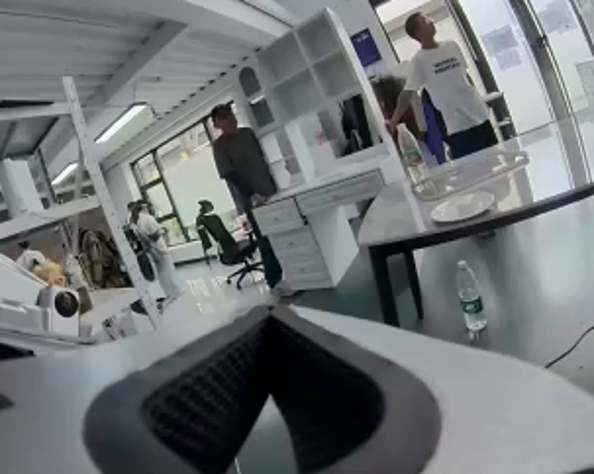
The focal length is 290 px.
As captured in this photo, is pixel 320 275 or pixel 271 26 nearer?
pixel 320 275

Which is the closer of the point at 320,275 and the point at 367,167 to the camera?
the point at 367,167

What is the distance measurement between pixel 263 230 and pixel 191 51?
2424 millimetres

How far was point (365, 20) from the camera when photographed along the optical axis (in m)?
3.07

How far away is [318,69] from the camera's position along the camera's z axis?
2.00 m

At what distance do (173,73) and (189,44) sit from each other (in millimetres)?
704

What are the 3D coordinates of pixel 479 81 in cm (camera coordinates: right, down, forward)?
(239.9, -184.6, 312.3)

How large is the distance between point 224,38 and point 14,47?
2297mm

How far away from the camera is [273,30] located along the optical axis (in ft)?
9.36

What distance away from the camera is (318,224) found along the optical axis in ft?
7.25

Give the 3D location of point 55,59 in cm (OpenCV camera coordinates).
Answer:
(-218.0, -147.3, 180.6)

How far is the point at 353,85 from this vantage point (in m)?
2.01

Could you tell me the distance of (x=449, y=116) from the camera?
185.4 centimetres

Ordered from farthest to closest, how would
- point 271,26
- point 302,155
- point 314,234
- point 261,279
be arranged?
point 261,279 → point 271,26 → point 302,155 → point 314,234

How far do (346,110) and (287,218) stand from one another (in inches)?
80.35

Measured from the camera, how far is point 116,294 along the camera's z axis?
1188mm

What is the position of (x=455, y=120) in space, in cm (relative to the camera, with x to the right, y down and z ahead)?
(113.7, -76.2, 184.2)

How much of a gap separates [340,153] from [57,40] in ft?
10.73

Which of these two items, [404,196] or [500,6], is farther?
[500,6]

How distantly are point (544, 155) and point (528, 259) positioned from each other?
105.3 centimetres

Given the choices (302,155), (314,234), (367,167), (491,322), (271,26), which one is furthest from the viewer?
(271,26)

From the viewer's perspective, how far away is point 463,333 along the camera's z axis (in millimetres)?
1285

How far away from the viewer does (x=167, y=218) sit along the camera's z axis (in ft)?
17.50
